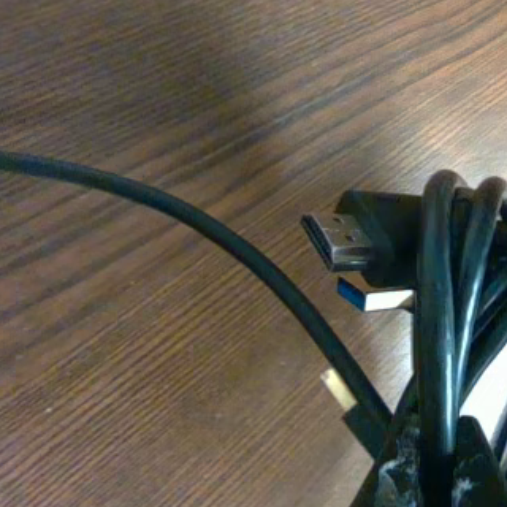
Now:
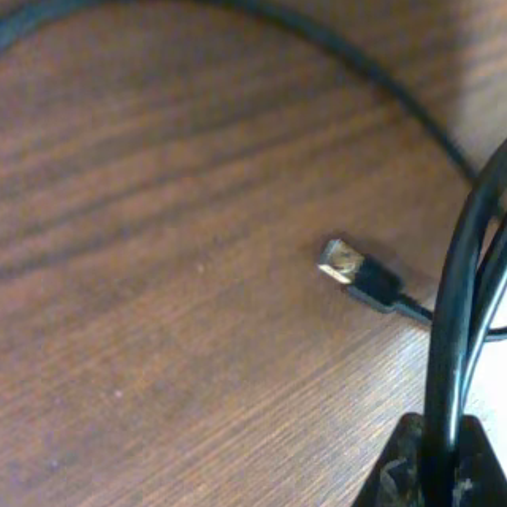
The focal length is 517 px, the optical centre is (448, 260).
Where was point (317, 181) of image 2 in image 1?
[172, 286]
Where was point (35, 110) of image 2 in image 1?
out of view
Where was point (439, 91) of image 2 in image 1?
[301, 160]
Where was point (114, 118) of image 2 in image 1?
out of view
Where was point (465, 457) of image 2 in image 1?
on the gripper
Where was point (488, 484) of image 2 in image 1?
on the gripper
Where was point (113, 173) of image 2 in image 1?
out of view
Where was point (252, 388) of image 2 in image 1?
out of view
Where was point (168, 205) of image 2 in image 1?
out of view
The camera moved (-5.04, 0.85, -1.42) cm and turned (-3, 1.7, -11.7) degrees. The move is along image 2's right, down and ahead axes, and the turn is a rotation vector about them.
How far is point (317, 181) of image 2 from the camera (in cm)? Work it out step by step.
Same point in image 1: (172, 286)
Lens distortion: small
Corrected for the turn = (172, 286) rotated by (3, -1.7, 11.7) degrees = (155, 200)
Disparity in x = 155 − 317 = -162 px
Pixels from centre = 155 − 448 = -293 px
Depth = (focal length × move right − pixels from centre × move ahead) ÷ disparity = (517 × (-5.04) − (-293) × (-1.42)) ÷ (-162) = (-2605.68 − 416.06) ÷ (-162) = -3021.74 ÷ (-162) = 18.7 cm
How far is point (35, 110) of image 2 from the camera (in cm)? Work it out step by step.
Same point in image 1: out of view, so can't triangulate
Estimated depth ≈ 13.7 cm
